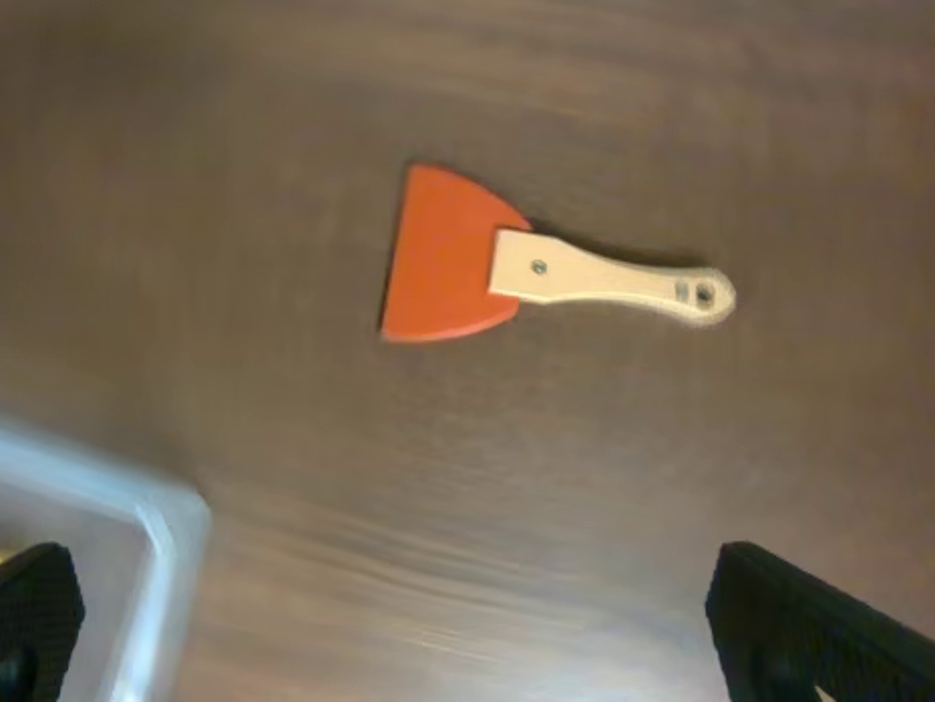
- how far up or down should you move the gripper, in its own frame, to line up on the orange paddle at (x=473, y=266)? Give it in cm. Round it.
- Down: 4 cm
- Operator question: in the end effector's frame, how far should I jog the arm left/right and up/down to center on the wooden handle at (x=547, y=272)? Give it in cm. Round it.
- Right: 9 cm and down: 4 cm
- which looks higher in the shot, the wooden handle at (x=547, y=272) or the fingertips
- The wooden handle at (x=547, y=272)
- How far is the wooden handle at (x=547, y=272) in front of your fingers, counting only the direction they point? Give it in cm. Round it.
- 26 cm
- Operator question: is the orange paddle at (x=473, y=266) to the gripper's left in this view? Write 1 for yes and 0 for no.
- 0
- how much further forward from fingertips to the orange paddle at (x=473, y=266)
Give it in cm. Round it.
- 27 cm
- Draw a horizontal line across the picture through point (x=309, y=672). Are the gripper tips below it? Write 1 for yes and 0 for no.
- 0
